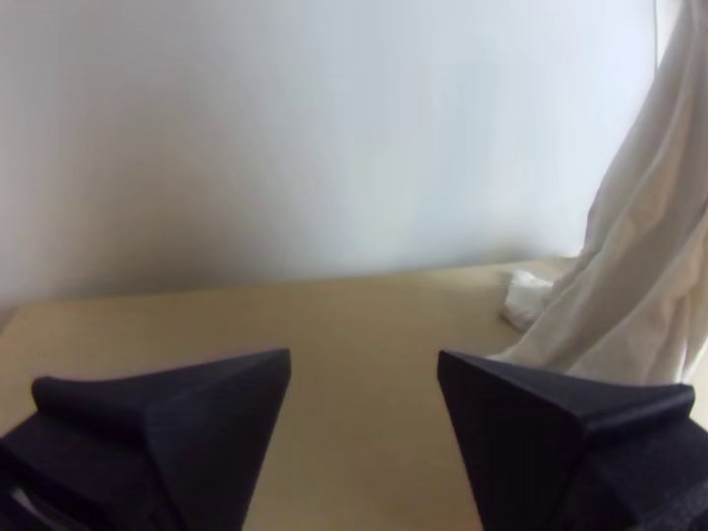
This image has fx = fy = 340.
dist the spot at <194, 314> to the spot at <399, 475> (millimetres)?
276 millimetres
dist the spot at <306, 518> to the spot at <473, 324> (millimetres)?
285 millimetres
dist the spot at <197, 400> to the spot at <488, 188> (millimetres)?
664 millimetres
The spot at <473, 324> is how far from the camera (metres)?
0.379 metres
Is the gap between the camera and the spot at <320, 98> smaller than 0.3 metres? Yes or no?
no
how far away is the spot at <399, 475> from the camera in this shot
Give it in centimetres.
20.6 centimetres
